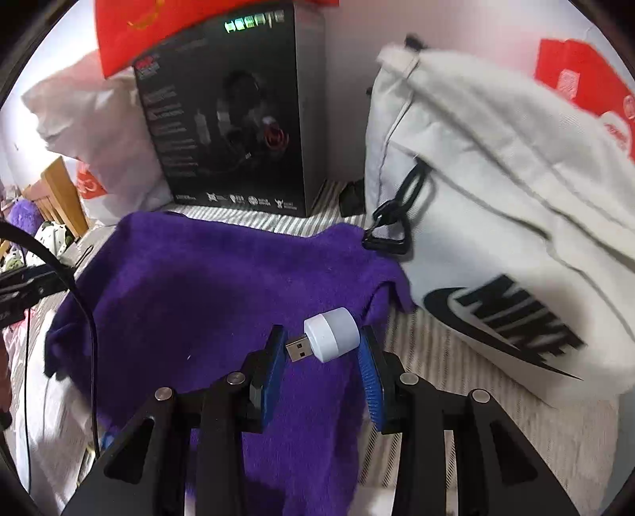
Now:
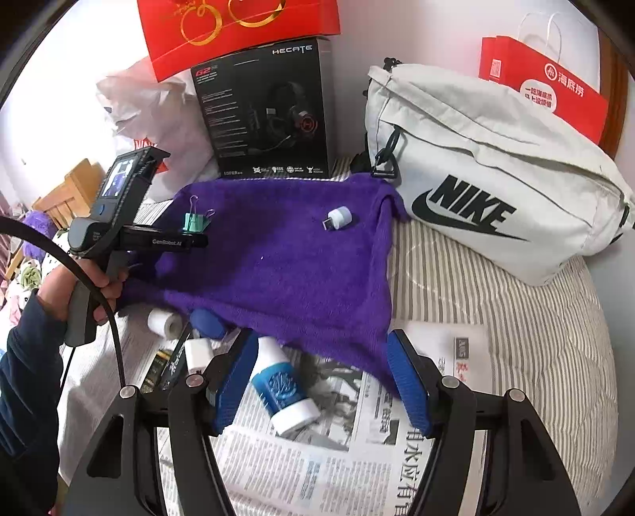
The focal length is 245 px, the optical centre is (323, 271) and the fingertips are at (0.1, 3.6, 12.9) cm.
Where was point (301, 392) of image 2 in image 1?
out of view
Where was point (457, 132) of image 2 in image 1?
[523, 186]
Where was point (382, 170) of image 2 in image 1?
[384, 238]
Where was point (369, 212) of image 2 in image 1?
[353, 298]
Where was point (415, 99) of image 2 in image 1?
[458, 110]
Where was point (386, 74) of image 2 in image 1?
[409, 58]
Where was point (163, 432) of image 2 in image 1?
out of view
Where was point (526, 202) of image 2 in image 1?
[600, 334]
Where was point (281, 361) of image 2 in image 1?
out of view
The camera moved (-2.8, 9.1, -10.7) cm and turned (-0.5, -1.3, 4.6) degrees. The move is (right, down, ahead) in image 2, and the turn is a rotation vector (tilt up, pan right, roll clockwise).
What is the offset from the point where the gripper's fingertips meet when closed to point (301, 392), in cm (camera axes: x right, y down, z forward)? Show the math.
Match in image 1: out of view, so can't triangulate
Depth by eye ≈ 16.2 cm
Right of the camera ≈ -1.6 cm
Down from the camera ≈ 8.8 cm
From the fingertips = (right, down, depth) - fingertips = (-1.6, 8.8, 16.2) - (0.1, 3.6, 12.9) = (-1.7, 5.2, 3.3) cm
Is that point where the fingertips would close? no
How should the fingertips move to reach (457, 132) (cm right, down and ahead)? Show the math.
Match in image 1: (523, 186)
Lens distortion: large, but it has little effect on this depth
Corrected for the turn = (523, 186) rotated by (0.5, 1.3, -4.6) degrees = (525, 166)
Parallax in x = 525 - 457 = 68 px
Pixels from centre = 525 - 323 = 202 px
Depth = (focal length × move right - pixels from centre × move ahead) / parallax = (245 × (-2.8) - 202 × (-10.7)) / 68 = (-686 - (-2161.4)) / 68 = 1475.4 / 68 = 21.7 cm
Right of the camera ≈ 15.3 cm
Down from the camera ≈ -16.0 cm
From the fingertips = (right, down, depth) - fingertips = (15.3, -16.0, 21.7) - (0.1, 3.6, 12.9) = (15.2, -19.6, 8.8) cm
Is that point where the fingertips would close? no
